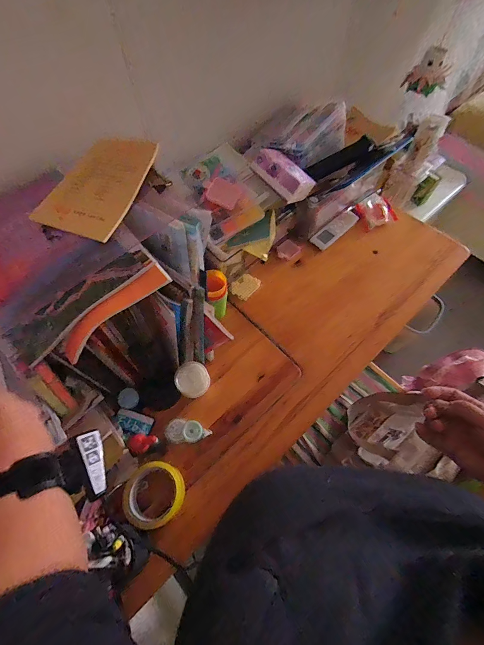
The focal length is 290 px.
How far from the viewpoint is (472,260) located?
1773 millimetres

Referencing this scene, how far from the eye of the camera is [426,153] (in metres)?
1.06

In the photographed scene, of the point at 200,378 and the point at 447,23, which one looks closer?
the point at 200,378

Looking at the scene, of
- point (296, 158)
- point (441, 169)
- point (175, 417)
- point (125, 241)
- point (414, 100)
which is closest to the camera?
point (125, 241)

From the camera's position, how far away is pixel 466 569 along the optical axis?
146mm

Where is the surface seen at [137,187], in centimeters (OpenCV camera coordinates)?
(-15.3, -19.8, 43.1)

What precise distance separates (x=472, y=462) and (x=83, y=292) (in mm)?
501

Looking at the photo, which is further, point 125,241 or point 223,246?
point 223,246

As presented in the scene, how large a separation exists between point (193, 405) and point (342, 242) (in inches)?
23.32

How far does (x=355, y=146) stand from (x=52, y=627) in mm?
890

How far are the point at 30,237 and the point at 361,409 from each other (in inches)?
34.50

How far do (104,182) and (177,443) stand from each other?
472 millimetres

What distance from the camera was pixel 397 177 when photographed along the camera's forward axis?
1.19 meters

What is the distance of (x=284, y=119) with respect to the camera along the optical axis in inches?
28.10

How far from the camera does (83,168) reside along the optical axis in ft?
1.52

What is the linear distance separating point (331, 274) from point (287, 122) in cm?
39.8

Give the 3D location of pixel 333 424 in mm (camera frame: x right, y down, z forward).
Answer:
(270, 303, 867)

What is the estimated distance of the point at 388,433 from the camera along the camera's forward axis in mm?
763

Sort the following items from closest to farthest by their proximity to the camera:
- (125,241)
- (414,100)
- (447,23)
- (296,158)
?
(125,241) → (296,158) → (447,23) → (414,100)

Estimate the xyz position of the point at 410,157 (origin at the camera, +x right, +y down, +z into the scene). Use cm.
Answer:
(63.8, -62.5, 111.0)

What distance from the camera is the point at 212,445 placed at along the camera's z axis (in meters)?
0.58

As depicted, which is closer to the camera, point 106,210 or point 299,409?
point 106,210

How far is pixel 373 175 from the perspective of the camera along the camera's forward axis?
0.88 metres
